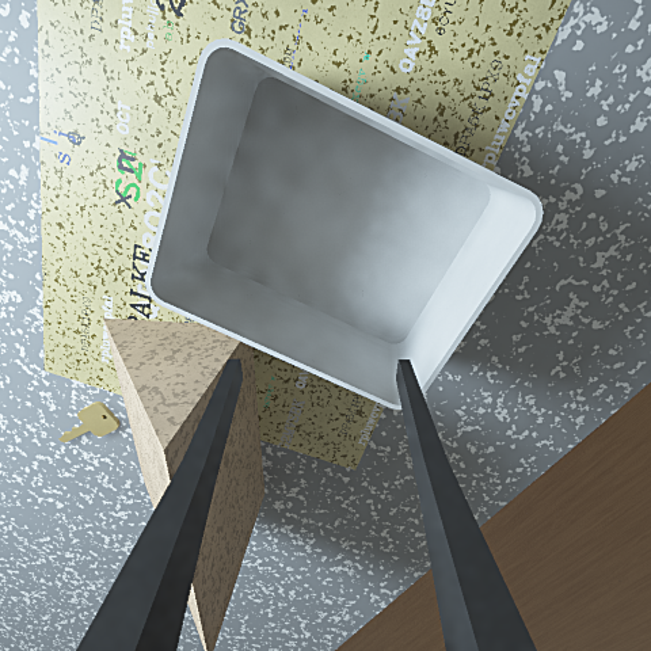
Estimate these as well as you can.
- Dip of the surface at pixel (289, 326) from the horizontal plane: 90 degrees
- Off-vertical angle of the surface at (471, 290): 0 degrees
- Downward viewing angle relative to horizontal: 65 degrees
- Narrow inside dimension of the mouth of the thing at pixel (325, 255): 10.6 cm
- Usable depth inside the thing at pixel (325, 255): 6.6 cm
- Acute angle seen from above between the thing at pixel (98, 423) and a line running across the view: 31 degrees
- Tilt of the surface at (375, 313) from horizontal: 0 degrees
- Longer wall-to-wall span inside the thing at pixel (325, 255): 13.5 cm
